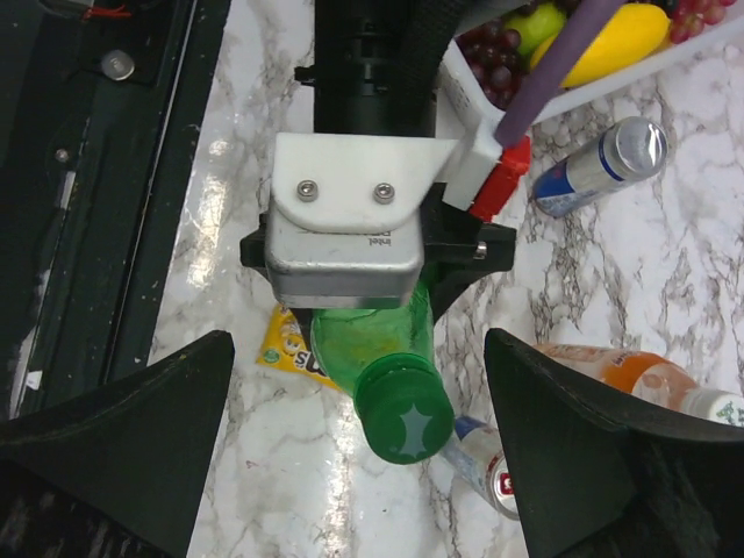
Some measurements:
Would moving the gripper rightward in the image take it from the orange bottle at x=644, y=374 toward the dark green cap at x=403, y=409? no
If a fog effect that thickens with distance were added to this image, which of the dark green cap at x=403, y=409 or the orange bottle at x=644, y=374 would look more washed out? the orange bottle
Reading the objects left to right like words in a sentence, does the dark green cap at x=403, y=409 come before or after the white cap at x=706, y=403? before
Would light from a torch held at the white cap at x=706, y=403 have to travel left or right across the picture to reach the green bottle at x=376, y=353? left
If the rule is 'grab the dark green cap at x=403, y=409 unless it is farther from the camera than the orange bottle at x=644, y=374', should the dark green cap at x=403, y=409 be grabbed? yes
